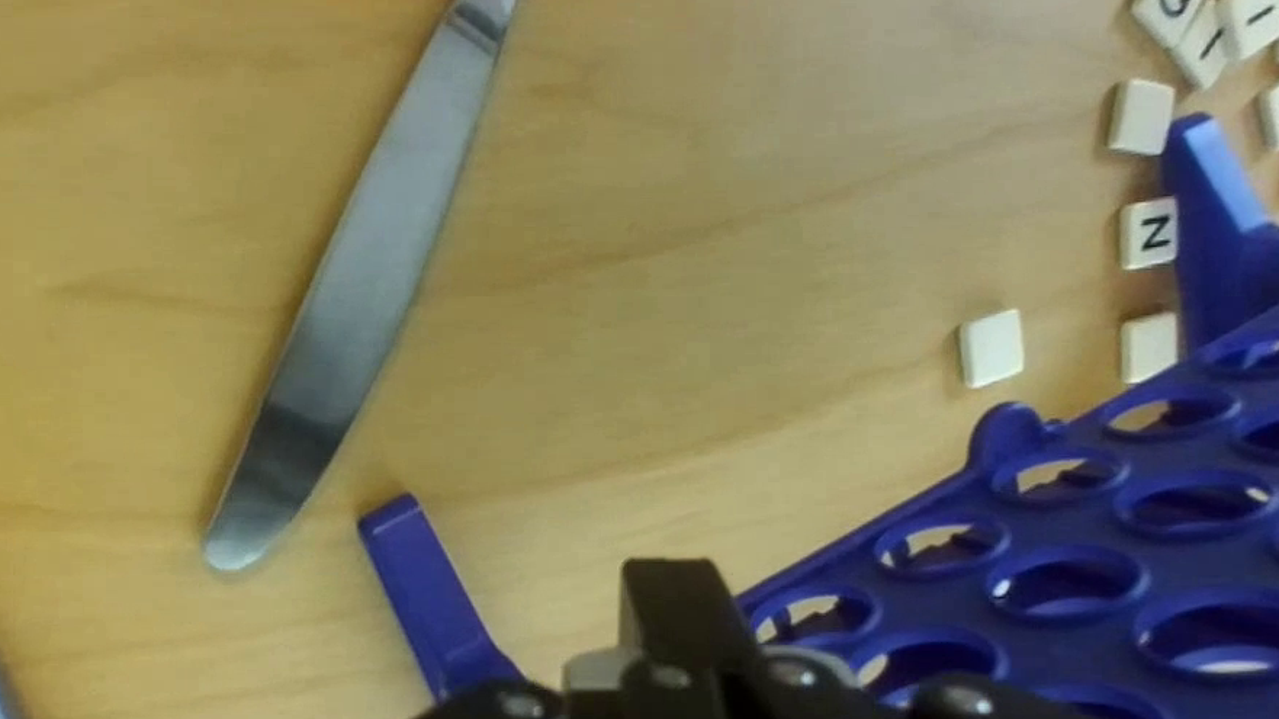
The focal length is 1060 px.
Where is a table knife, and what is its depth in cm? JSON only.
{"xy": [376, 260], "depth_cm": 23.7}
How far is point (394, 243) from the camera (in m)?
0.238
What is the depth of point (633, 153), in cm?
26.2
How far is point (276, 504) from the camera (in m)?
0.241
